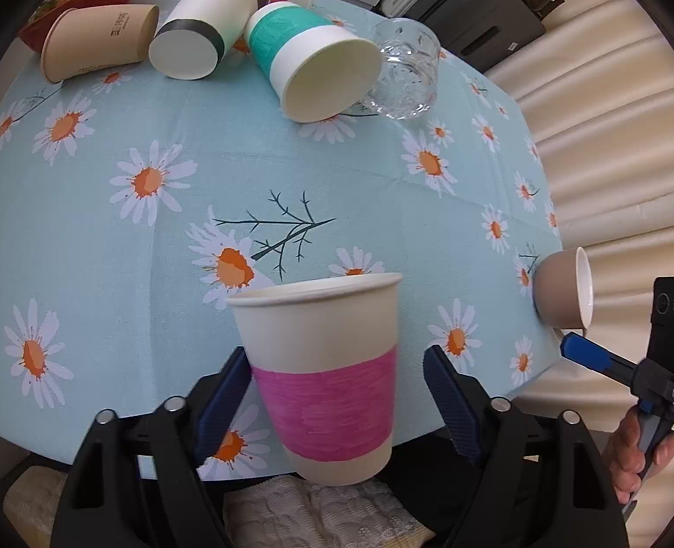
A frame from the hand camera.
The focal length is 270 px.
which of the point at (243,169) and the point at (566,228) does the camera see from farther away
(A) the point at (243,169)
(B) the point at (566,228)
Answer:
(B) the point at (566,228)
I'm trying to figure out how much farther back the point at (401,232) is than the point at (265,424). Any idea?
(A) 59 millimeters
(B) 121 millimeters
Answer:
(A) 59 millimeters
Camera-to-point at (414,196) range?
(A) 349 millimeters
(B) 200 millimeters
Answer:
(B) 200 millimeters
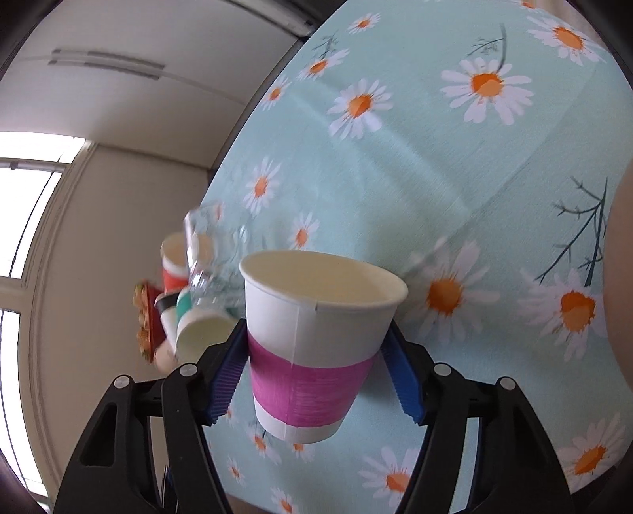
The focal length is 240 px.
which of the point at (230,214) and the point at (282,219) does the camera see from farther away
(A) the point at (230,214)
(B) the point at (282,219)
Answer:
(A) the point at (230,214)
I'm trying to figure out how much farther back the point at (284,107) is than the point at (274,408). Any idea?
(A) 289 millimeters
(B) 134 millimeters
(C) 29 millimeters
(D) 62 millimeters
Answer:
(B) 134 millimeters
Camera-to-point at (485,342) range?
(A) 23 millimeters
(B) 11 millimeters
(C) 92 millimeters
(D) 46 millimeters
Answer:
(C) 92 millimeters
